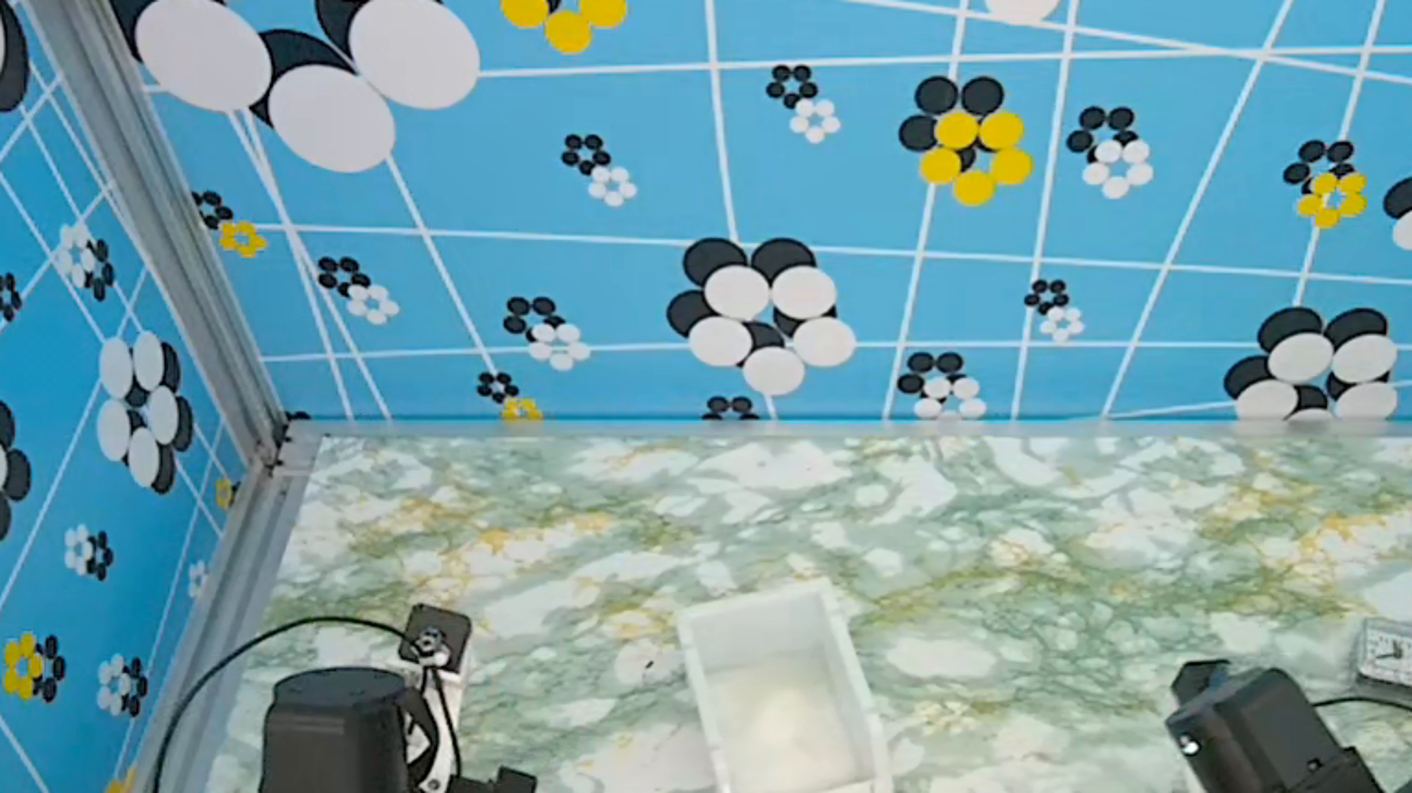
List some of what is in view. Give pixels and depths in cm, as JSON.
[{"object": "white plastic bin", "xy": [794, 731], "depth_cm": 102.8}, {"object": "small grey square box", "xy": [1403, 657], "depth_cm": 104.2}]
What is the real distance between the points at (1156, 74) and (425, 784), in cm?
71.9
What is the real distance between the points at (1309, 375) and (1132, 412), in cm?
15.9
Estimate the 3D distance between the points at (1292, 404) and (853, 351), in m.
0.408
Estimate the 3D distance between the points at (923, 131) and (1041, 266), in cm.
16.8
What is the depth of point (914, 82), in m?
1.014
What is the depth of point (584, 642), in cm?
108.4
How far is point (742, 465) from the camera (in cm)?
120.6
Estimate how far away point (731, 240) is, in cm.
112.6
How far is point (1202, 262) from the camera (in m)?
1.135
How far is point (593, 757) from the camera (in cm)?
101.8
